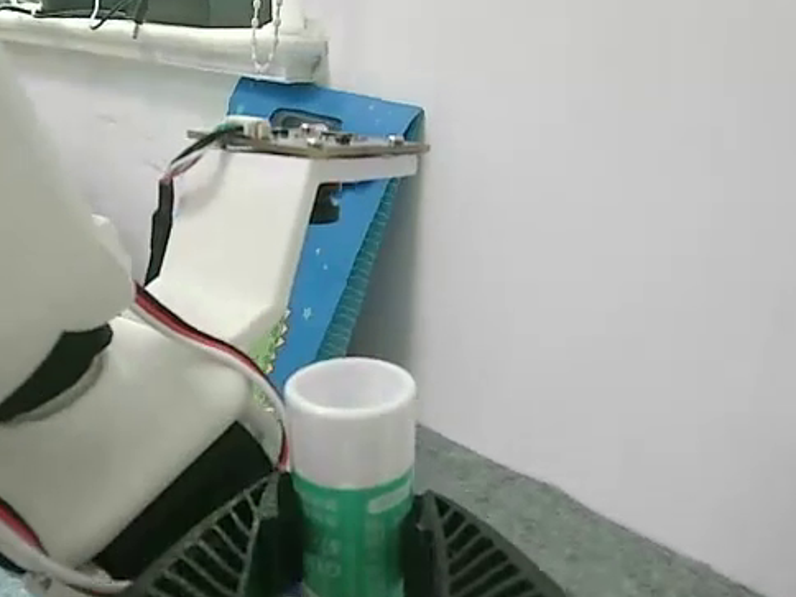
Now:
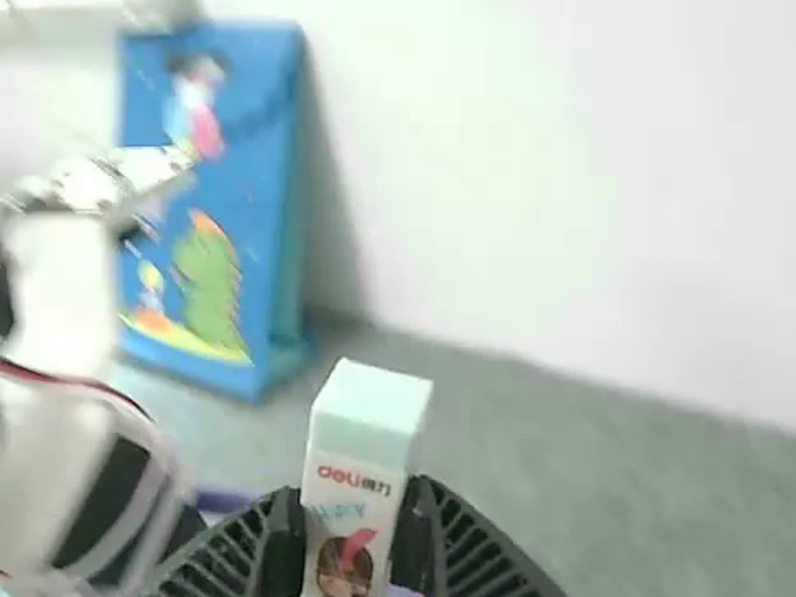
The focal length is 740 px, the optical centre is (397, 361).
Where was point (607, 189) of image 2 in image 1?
[706, 327]
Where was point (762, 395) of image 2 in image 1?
out of view
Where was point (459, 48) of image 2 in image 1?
[580, 153]
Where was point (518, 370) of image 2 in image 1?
[561, 500]
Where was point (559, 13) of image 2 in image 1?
[697, 138]
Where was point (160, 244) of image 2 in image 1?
hidden
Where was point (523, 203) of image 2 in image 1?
[610, 322]
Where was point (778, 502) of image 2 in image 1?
out of view
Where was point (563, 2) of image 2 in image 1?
[703, 127]
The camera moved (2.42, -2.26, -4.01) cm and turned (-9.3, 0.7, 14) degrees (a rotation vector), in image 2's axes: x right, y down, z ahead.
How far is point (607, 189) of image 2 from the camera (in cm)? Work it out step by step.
Match in image 1: (706, 327)
Lens distortion: small
With the camera's turn undone = (706, 327) rotated by (9.3, -0.7, -14) degrees = (672, 131)
Shift in x = 672 - 607 = 65 px
Pixels from centre = 672 - 397 = 275 px
Depth = (focal length * move right - pixels from centre * move ahead) / shift = (740 * 2.42 - 275 * (-4.01)) / 65 = (1790.8 - (-1102.75)) / 65 = 2893.55 / 65 = 44.5 cm
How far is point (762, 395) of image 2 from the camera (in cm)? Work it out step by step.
Match in image 1: out of view, so can't triangulate
Depth by eye ≈ 46.3 cm
